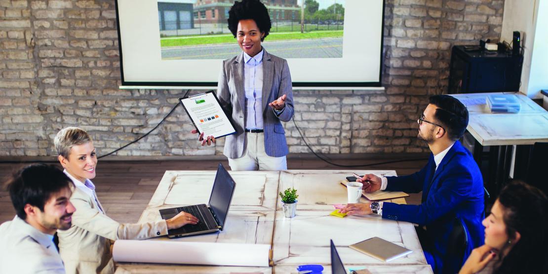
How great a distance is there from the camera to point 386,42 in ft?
16.7

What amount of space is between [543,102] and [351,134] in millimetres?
1835

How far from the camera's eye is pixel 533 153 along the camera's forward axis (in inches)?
127

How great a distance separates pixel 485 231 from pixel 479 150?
2434 mm

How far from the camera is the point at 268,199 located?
279 centimetres

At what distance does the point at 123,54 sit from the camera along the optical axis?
16.9ft

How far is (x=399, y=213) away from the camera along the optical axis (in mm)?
2512

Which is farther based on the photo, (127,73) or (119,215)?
(127,73)

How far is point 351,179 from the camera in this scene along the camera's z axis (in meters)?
2.97

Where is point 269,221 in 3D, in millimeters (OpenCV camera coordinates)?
(-21, 421, 2516)

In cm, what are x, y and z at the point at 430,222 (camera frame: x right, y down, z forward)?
(78, 43, 253)

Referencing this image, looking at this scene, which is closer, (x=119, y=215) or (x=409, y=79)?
(x=119, y=215)

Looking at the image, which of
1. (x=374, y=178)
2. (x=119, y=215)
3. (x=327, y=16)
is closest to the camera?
(x=374, y=178)

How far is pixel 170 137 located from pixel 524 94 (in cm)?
349

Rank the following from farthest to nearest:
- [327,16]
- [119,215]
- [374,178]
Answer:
[327,16] → [119,215] → [374,178]

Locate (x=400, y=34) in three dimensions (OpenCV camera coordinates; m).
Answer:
(1.26, -1.02, 5.04)

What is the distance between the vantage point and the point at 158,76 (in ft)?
17.1

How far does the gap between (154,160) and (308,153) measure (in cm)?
167

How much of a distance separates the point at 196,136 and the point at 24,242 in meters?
3.59

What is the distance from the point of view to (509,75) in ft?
14.7

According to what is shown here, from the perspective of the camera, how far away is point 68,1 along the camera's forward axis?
16.5 ft

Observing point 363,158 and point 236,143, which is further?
point 363,158

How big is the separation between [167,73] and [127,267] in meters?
3.31
